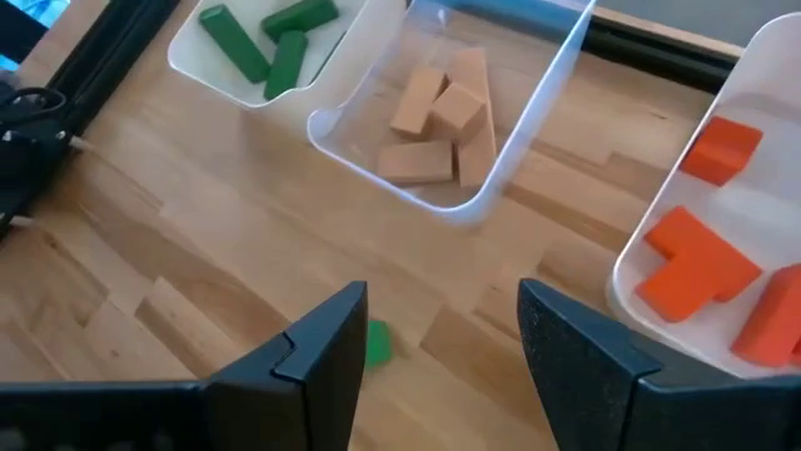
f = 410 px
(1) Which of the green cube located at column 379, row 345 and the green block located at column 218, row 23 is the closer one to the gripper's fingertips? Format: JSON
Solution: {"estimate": "green cube"}
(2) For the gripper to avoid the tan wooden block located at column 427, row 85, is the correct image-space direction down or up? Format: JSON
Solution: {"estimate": "down"}
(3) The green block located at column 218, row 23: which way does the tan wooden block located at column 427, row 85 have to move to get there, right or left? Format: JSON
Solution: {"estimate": "left"}
